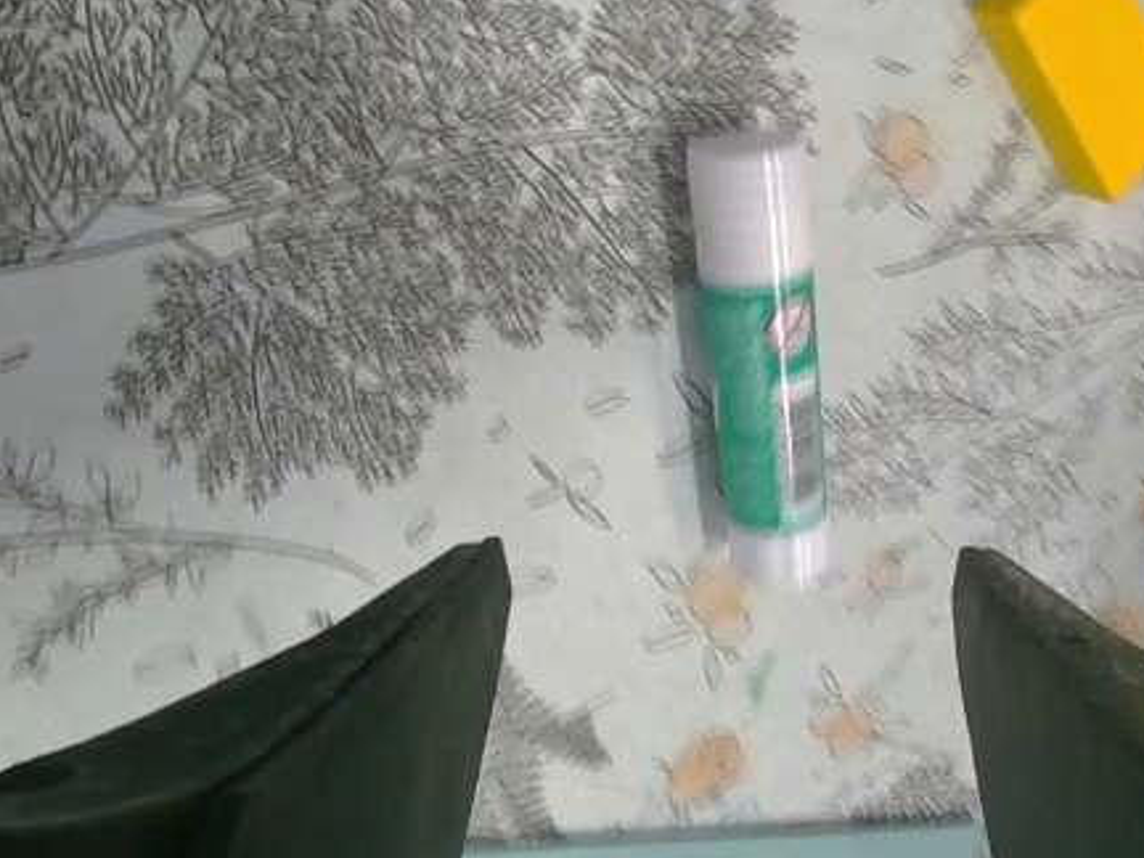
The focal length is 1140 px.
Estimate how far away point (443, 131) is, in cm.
17.0
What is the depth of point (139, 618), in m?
0.17
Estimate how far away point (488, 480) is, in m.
0.20
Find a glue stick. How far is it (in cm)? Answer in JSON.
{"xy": [748, 165], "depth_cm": 18.4}
